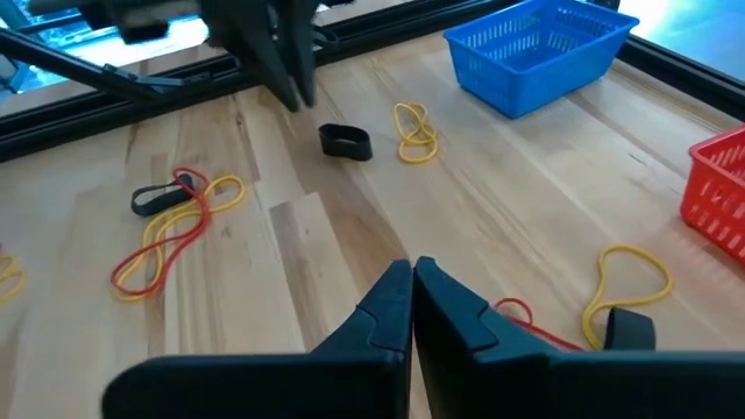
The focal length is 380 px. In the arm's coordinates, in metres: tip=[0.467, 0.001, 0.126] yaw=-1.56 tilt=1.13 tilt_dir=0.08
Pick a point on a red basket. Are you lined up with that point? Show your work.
Red basket: at (712, 208)
Going straight down, the gripper lands at: (432, 413)
Offset right in the image ≈ 0.188 m
Offset up in the image ≈ 0.104 m
Image right, in the arm's axes = (cos(yaw), sin(yaw)) = (cos(-1.56), sin(-1.56)) = (0.011, -1.000)
Image up, in the arm's axes = (-sin(yaw), cos(yaw)) = (1.000, 0.011)
Move = offset right * image right + offset up * image up = 0.188 * (0.011, -1.000) + 0.104 * (1.000, 0.011) = (0.106, -0.187) m
Target = tip + move = (0.467, 0.001) + (0.106, -0.187) = (0.573, -0.186) m
Distance to move = sqrt(0.106^2 + (-0.187)^2) = 0.215 m
Lined up (within 0.02 m)? 0.215 >= 0.02, so no
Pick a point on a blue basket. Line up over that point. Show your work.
Blue basket: at (537, 50)
Going straight down, the gripper lands at: (432, 413)
Offset right in the image ≈ 0.160 m
Offset up in the image ≈ 0.383 m
Image right, in the arm's axes = (cos(yaw), sin(yaw)) = (cos(-1.56), sin(-1.56)) = (0.011, -1.000)
Image up, in the arm's axes = (-sin(yaw), cos(yaw)) = (1.000, 0.011)
Move = offset right * image right + offset up * image up = 0.160 * (0.011, -1.000) + 0.383 * (1.000, 0.011) = (0.385, -0.156) m
Target = tip + move = (0.467, 0.001) + (0.385, -0.156) = (0.852, -0.155) m
Distance to move = sqrt(0.385^2 + (-0.156)^2) = 0.415 m
Already lined up (within 0.02 m)? 0.415 >= 0.02, so no
